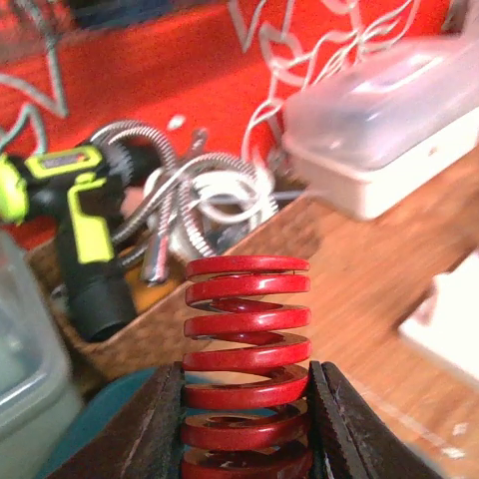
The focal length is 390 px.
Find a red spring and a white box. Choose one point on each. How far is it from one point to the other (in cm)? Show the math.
Red spring: at (234, 444), depth ~ 7.2 cm
White box: at (362, 194), depth ~ 45.2 cm
Gap in the image plane ~ 16.9 cm
Depth gap = 45.2 - 7.2 = 38.0 cm
Straight-line distance = sqrt(gap in the image plane**2 + depth gap**2) = sqrt(16.9**2 + 38.0**2) = 41.6 cm
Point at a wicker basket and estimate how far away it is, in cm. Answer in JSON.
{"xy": [152, 341], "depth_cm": 31.6}
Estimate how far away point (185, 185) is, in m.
0.36
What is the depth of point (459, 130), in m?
0.50
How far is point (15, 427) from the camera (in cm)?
23.6
